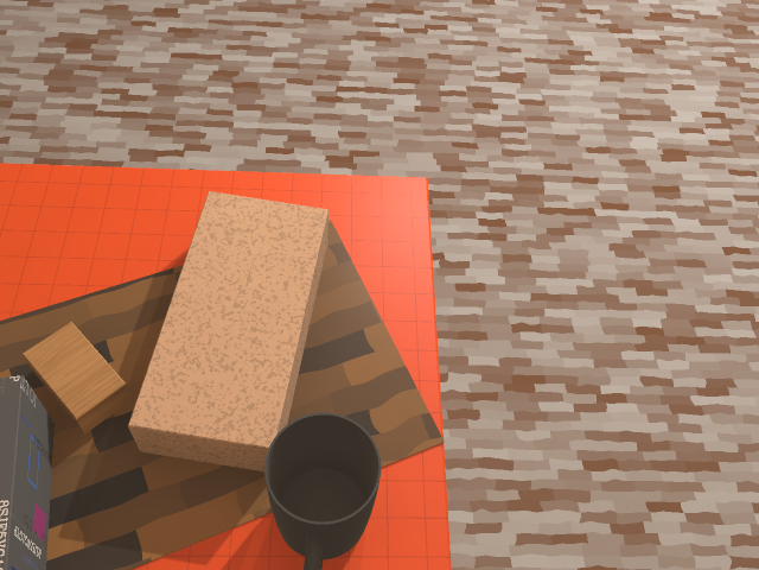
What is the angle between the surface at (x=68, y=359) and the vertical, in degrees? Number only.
90

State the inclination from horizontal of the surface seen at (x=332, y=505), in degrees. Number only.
0

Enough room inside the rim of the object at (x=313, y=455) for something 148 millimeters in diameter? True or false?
False

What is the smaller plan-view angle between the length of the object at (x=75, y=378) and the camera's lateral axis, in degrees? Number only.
46

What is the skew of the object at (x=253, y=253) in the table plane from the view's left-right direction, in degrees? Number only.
82

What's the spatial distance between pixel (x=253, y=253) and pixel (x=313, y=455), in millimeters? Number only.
170

